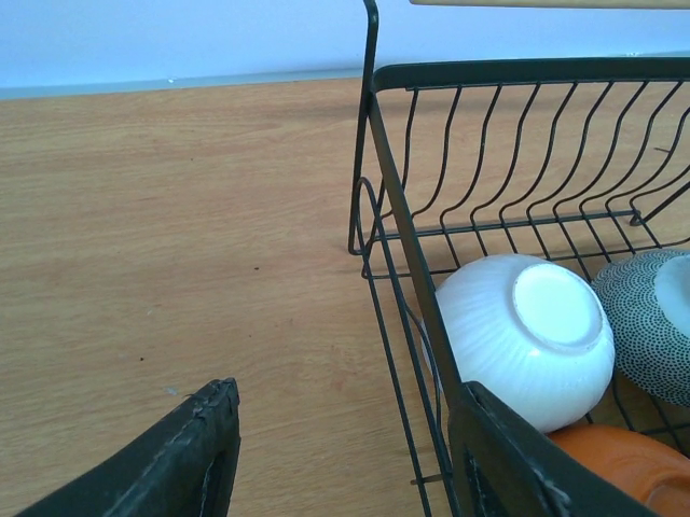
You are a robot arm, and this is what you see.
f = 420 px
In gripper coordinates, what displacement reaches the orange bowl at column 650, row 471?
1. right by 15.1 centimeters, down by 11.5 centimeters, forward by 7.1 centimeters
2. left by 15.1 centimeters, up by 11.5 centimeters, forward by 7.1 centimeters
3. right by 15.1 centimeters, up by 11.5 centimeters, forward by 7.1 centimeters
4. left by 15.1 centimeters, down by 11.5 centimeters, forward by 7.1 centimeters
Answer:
1.
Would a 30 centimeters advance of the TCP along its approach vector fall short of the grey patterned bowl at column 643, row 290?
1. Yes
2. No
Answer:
2.
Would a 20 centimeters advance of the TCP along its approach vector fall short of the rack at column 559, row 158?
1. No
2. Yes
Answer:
2.
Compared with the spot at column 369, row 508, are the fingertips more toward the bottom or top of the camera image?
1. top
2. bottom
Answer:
1.
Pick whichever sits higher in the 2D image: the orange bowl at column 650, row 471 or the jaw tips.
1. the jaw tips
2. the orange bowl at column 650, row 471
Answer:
1.
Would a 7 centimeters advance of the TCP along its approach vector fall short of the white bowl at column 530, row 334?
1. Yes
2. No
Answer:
1.
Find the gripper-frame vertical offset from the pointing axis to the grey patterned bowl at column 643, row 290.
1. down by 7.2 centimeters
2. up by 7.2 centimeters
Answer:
1.
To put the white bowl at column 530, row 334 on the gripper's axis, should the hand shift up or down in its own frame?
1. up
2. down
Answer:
2.
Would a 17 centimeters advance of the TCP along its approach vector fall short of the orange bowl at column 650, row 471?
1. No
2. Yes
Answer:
1.
